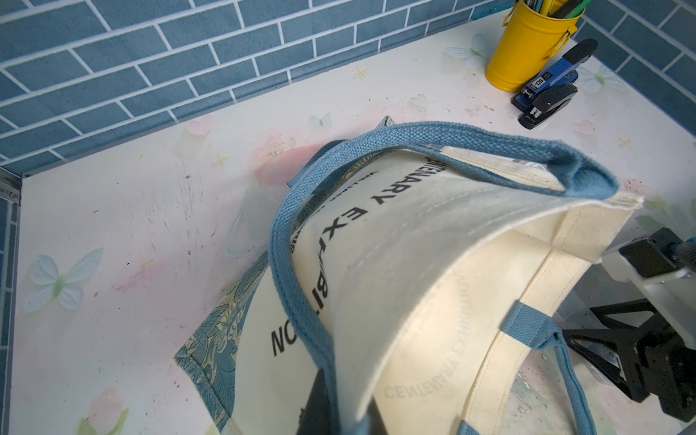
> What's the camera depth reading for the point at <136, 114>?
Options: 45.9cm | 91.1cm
45.9cm
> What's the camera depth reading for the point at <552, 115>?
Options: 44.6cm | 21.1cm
44.6cm
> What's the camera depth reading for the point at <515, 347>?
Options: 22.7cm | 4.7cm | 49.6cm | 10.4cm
22.7cm
